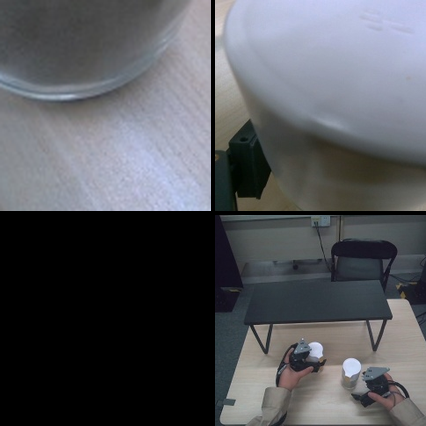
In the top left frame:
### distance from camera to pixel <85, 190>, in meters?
approx. 0.122m

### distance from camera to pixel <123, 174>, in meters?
approx. 0.125m

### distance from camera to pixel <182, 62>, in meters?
approx. 0.140m

